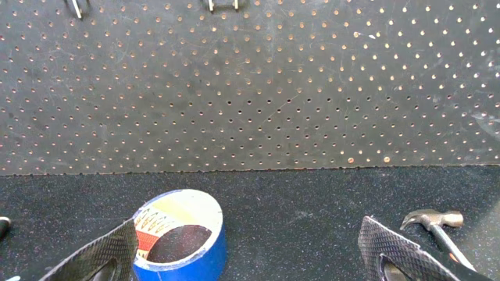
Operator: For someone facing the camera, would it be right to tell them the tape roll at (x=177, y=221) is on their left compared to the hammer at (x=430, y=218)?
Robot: No
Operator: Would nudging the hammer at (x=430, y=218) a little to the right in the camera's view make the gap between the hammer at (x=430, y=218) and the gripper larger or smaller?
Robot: Larger
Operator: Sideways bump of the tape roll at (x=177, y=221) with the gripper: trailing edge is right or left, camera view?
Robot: Right
